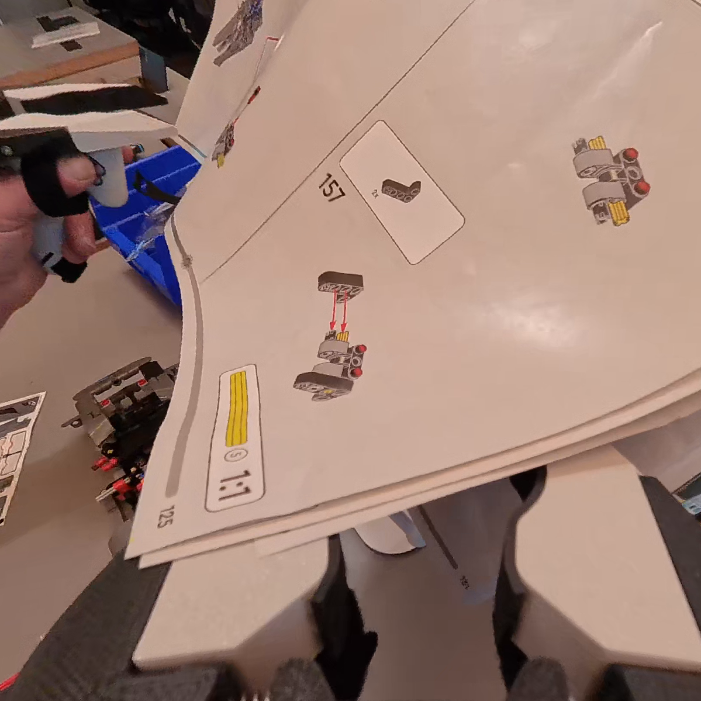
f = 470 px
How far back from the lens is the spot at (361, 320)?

0.137 meters

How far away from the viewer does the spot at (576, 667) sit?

0.055 meters

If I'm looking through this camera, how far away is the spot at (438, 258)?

0.139 meters

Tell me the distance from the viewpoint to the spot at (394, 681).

0.254 meters

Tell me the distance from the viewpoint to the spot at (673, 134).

0.112 meters

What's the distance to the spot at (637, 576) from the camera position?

0.061 meters

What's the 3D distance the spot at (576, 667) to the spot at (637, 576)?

0.017 meters

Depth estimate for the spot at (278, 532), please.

0.078 meters

